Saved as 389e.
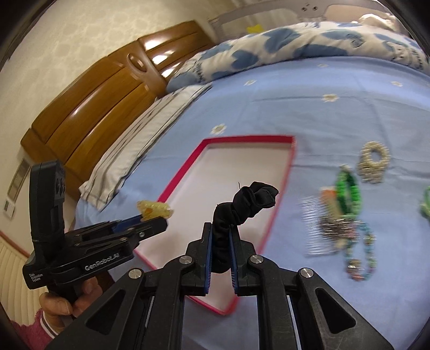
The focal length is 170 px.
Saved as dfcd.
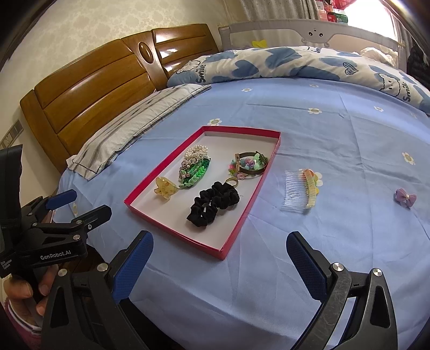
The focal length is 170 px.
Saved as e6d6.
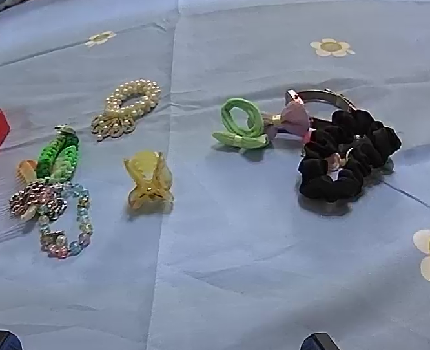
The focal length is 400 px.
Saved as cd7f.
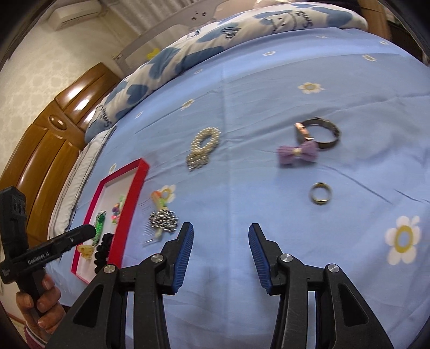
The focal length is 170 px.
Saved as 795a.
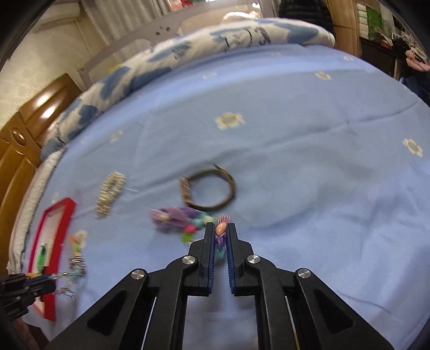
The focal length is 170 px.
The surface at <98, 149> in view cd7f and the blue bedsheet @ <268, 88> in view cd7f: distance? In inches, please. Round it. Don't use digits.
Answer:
thirty-three inches
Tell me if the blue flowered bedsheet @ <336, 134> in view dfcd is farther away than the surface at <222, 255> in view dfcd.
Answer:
yes
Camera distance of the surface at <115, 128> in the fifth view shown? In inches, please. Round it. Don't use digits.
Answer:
seventeen inches
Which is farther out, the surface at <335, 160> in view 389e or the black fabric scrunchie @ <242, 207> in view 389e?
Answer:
the surface at <335, 160> in view 389e
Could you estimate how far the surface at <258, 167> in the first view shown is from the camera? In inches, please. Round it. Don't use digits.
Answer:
eleven inches
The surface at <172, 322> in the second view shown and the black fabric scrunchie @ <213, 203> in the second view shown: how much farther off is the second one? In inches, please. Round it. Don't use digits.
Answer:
four inches
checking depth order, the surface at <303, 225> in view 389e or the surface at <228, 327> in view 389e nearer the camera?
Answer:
the surface at <228, 327> in view 389e
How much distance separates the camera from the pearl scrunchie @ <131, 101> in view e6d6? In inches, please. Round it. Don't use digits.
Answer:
sixteen inches
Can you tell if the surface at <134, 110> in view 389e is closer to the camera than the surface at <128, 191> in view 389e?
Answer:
no
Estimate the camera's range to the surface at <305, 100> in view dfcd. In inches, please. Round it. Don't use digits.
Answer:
nineteen inches
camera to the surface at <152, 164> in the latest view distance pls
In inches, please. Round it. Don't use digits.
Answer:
ten inches
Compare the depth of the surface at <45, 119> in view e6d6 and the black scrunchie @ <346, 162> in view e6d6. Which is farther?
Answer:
the surface at <45, 119> in view e6d6
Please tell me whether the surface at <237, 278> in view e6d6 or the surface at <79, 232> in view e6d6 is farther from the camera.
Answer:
the surface at <79, 232> in view e6d6
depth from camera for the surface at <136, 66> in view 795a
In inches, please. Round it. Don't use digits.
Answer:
twenty-four inches
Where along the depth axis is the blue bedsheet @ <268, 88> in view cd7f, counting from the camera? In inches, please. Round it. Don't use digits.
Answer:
twelve inches
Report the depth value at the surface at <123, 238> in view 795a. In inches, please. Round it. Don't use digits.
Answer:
seven inches
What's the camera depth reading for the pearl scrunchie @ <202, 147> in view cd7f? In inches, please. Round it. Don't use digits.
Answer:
eleven inches
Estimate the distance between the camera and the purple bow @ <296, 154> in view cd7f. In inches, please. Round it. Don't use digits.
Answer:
seven inches
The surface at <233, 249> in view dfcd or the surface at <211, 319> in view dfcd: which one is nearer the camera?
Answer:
the surface at <211, 319> in view dfcd
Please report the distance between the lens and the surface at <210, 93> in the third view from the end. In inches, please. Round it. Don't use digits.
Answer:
fifteen inches
